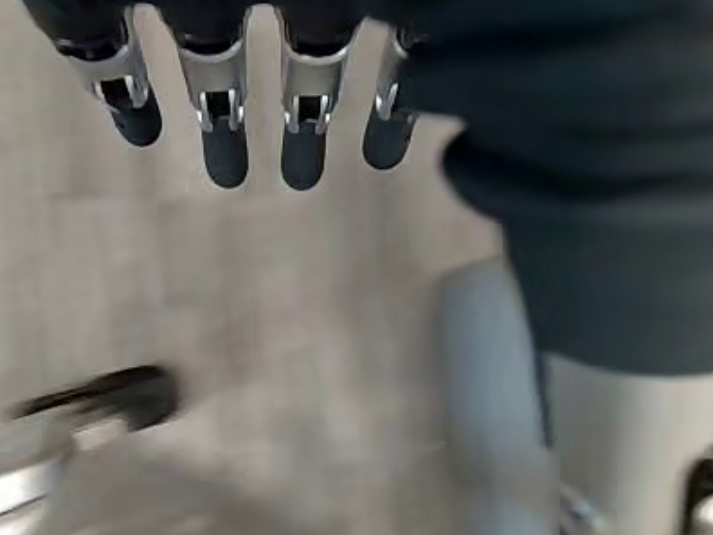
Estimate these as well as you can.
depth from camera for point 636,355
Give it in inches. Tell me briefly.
The camera sees point 636,355 at a depth of 2.8in.
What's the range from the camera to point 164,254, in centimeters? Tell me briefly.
The camera sees point 164,254 at a depth of 60.3cm.
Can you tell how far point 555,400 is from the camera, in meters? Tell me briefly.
The range from the camera to point 555,400 is 0.082m.
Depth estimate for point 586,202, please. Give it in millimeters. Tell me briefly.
The z-distance from the camera to point 586,202 is 65mm.
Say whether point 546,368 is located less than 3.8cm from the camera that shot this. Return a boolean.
false
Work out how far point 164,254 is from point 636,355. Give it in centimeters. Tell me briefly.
The estimated distance from point 636,355 to point 164,254 is 58.6cm.
